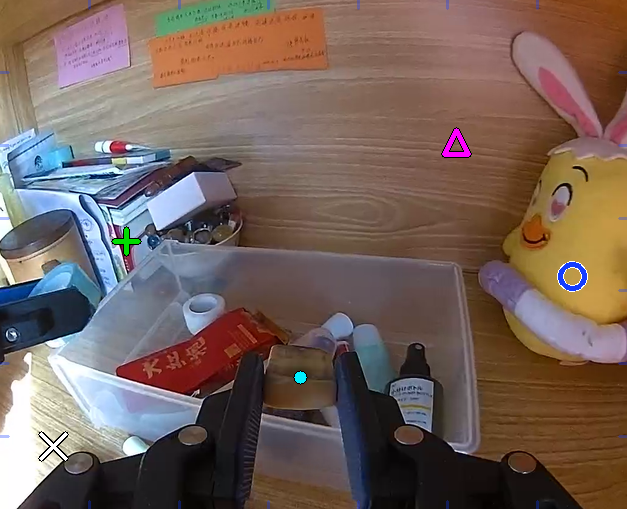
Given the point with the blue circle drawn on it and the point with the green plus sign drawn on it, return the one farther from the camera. point with the green plus sign drawn on it
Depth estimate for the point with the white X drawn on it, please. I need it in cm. 21.2
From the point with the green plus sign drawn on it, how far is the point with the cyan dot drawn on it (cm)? 32.7
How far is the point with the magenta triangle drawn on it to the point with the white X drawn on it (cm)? 44.4
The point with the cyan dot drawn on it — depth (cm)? 12.2
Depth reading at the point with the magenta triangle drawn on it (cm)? 33.2
